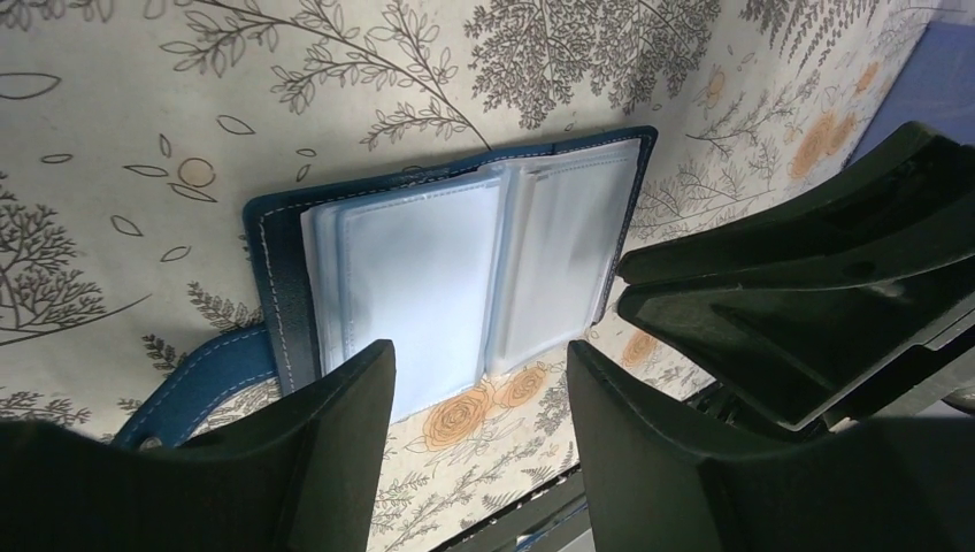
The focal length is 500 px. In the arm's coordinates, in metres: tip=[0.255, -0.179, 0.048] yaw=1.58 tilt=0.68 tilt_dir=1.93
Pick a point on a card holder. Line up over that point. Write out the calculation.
Card holder: at (461, 252)
Going straight down, the gripper lands at: (433, 296)
Error right in the image ~ 0.012 m
Error up in the image ~ 0.013 m
Image right, in the arm's axes = (cos(yaw), sin(yaw)) = (cos(1.58), sin(1.58)) = (-0.009, 1.000)
Image up, in the arm's axes = (-sin(yaw), cos(yaw)) = (-1.000, -0.009)
Move = error right * image right + error up * image up = 0.012 * (-0.009, 1.000) + 0.013 * (-1.000, -0.009) = (-0.013, 0.012) m
Goal = tip + move = (0.255, -0.179) + (-0.013, 0.012) = (0.242, -0.167) m
Distance to move = sqrt((-0.013)**2 + 0.012**2) = 0.018 m
Already lined up (within 0.02 m)? 0.018 < 0.02, so yes
